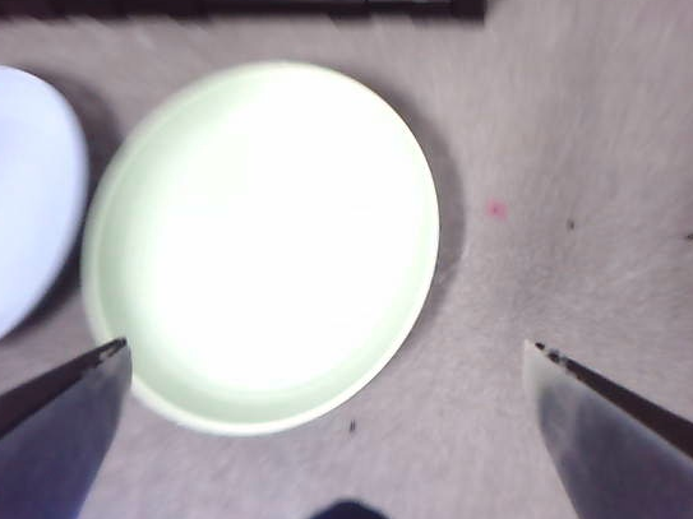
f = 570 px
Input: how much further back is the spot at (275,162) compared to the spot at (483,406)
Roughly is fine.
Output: 58 mm
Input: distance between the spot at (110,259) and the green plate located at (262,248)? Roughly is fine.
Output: 100 mm
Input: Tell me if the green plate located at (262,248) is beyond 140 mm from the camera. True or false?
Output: true
